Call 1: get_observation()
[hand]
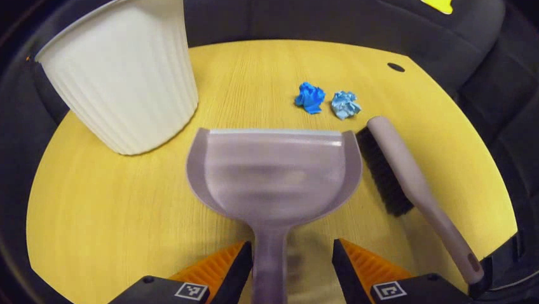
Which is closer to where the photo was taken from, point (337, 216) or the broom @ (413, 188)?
broom @ (413, 188)
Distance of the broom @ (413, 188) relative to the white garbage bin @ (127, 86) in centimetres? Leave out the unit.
30.9
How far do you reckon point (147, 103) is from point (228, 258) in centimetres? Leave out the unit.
20.7
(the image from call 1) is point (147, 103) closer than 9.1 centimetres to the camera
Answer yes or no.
No
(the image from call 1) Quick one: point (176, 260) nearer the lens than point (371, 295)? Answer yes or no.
No
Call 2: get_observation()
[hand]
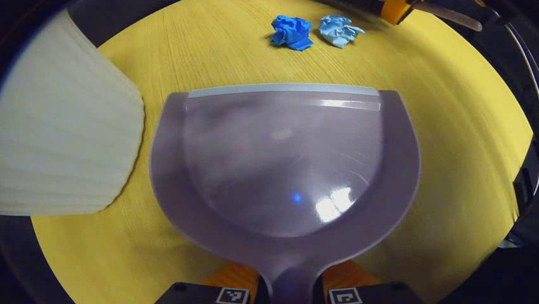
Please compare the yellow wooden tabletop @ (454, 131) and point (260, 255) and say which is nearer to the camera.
point (260, 255)
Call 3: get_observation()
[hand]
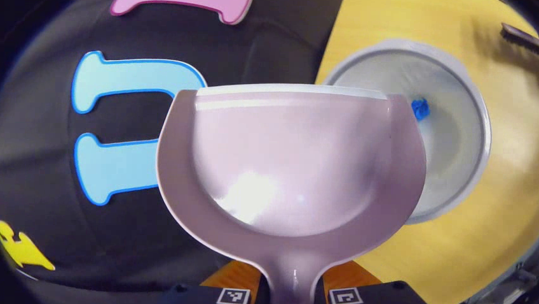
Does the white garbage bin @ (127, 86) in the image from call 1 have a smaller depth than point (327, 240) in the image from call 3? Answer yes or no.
No
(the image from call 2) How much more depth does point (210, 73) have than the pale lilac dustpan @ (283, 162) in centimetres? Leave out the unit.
4.9
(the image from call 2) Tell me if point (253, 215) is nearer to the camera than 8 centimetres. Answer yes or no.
No
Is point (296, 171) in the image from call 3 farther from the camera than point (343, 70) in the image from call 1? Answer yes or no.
No
